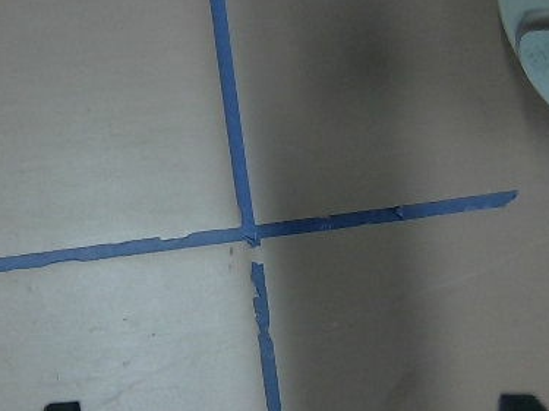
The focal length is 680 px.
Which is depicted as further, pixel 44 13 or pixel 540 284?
pixel 540 284

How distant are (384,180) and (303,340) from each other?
0.418 ft

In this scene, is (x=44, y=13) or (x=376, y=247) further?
(x=376, y=247)

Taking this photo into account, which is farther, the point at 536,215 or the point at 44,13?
the point at 536,215

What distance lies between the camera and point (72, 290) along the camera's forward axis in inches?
18.84

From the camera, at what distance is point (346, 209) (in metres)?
0.478

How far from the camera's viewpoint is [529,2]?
1.271 feet

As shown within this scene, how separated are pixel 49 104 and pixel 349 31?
21.0 centimetres

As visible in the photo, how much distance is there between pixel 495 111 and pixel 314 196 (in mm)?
136

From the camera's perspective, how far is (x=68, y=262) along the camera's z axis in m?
0.475

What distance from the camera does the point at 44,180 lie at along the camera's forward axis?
46.4 cm

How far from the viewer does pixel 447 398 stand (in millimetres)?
505

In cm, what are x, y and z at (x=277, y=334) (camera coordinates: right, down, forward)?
(0.2, 9.2, 49.2)

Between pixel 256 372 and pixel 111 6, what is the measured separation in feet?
0.906

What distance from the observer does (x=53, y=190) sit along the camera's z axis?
0.465 m

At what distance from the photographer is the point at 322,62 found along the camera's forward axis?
458 mm

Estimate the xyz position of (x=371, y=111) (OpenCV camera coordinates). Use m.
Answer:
(0.066, -0.064, 0.466)

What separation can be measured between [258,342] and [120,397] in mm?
108

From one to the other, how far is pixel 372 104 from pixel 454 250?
118 mm

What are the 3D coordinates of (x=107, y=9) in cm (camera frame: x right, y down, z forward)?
(-11.2, -13.2, 44.5)

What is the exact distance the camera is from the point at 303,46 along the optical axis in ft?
1.496
